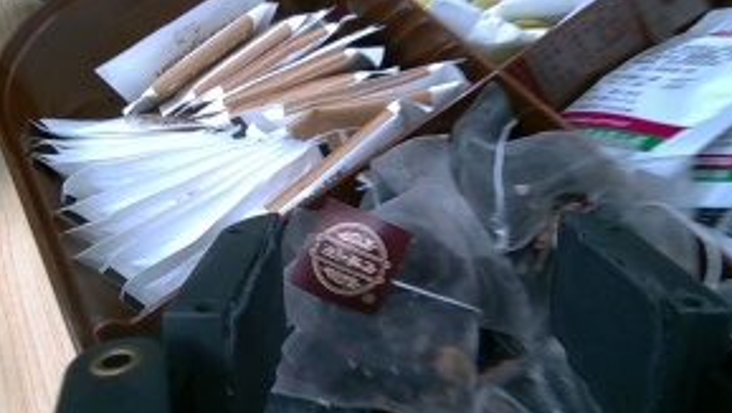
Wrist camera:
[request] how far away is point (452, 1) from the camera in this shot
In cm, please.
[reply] Close to 17.5 centimetres.
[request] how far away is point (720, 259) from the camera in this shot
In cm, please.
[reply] Close to 11.7 centimetres.
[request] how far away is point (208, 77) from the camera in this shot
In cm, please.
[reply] Close to 19.8 centimetres.
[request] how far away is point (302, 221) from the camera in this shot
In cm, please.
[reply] Close to 14.5 centimetres.
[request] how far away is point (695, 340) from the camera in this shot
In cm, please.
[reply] Close to 6.6 centimetres.
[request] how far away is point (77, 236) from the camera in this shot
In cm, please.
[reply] Close to 15.0 centimetres.
